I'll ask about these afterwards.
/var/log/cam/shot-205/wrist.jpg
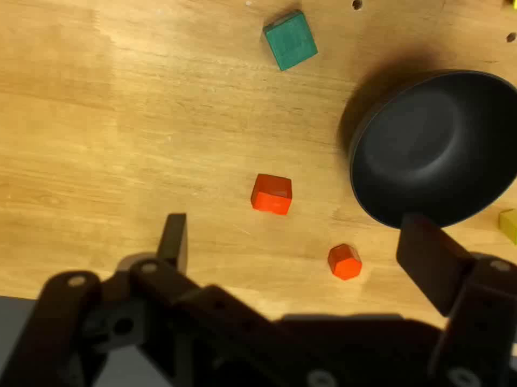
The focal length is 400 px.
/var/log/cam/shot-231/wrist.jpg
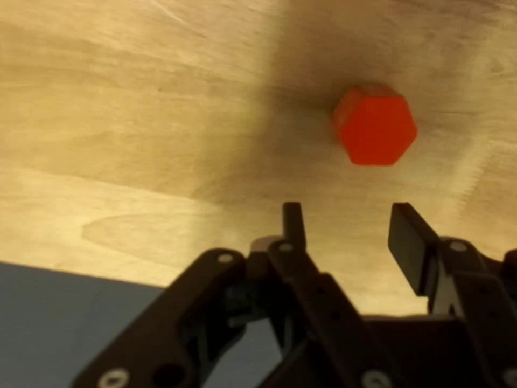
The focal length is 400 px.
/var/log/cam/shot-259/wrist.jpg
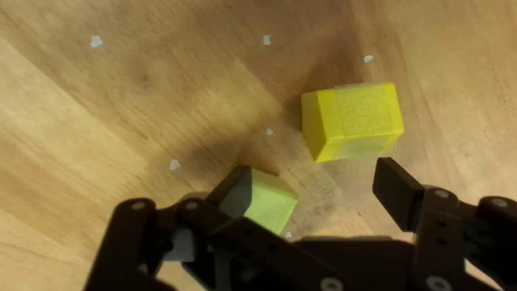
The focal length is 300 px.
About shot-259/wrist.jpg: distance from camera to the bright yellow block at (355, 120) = 13.9 cm.
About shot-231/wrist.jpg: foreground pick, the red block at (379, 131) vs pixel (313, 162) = The red block at (379, 131).
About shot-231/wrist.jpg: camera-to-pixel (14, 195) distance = 24.0 cm.
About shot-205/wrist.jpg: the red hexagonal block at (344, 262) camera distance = 50.9 cm.
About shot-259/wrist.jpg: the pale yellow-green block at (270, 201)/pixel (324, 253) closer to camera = Pixel (324, 253).
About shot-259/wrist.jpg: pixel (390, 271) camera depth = 8.2 cm.
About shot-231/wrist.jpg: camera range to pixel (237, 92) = 20.9 cm.
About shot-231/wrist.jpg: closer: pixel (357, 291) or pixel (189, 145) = Pixel (189, 145).
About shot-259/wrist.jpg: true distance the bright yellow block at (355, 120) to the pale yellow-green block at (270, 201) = 5.9 cm.
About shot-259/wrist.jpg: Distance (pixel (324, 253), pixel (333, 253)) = 1.3 cm.
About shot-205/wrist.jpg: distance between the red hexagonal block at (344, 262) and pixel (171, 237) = 40.8 cm.
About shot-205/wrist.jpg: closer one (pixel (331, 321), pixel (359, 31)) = Pixel (331, 321).
